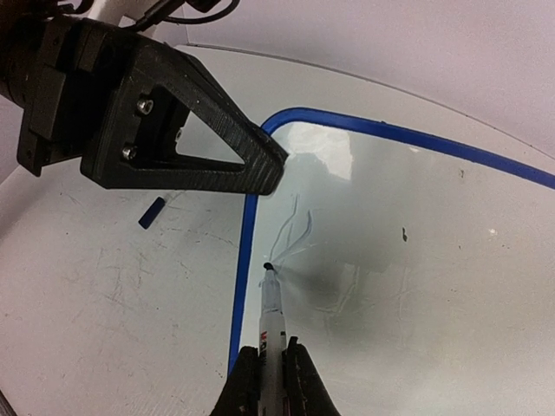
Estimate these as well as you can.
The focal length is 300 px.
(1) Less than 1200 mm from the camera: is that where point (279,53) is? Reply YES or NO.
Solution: YES.
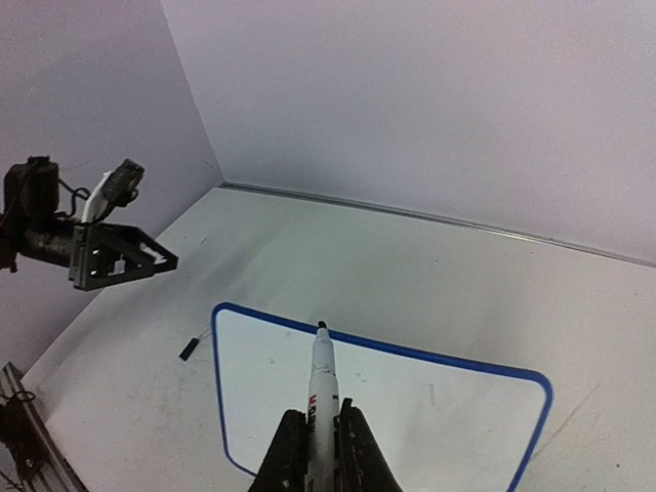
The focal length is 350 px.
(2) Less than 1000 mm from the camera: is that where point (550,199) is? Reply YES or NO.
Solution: YES.
